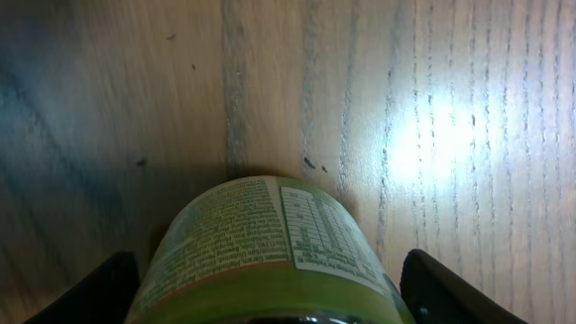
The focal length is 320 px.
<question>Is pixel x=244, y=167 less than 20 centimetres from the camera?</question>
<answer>Yes.</answer>
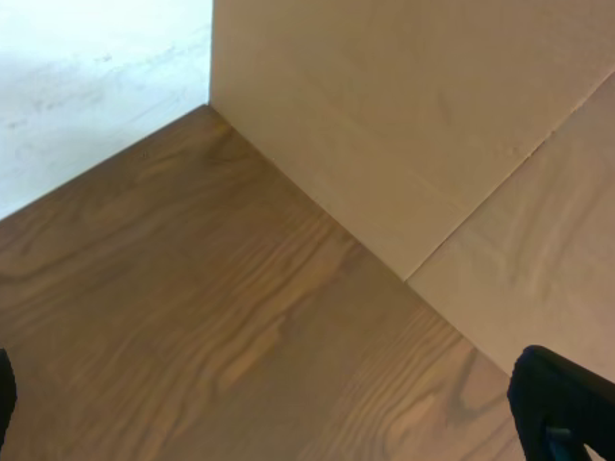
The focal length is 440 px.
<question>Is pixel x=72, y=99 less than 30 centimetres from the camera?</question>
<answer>No.</answer>
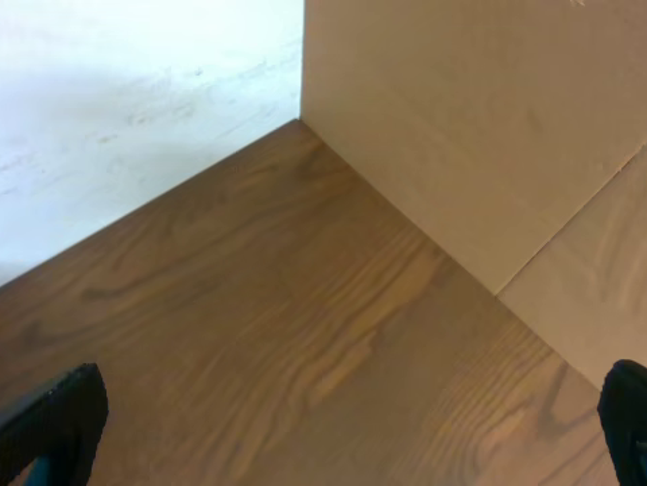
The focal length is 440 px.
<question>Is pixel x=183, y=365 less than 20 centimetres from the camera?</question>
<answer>No.</answer>
